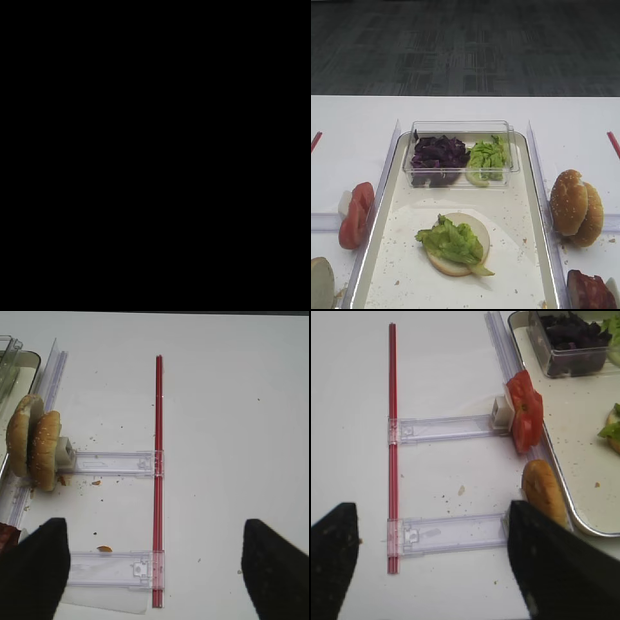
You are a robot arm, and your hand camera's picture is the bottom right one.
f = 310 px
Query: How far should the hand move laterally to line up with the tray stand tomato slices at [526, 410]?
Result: right: 10.7 cm
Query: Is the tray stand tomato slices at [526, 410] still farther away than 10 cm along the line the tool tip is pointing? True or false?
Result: true
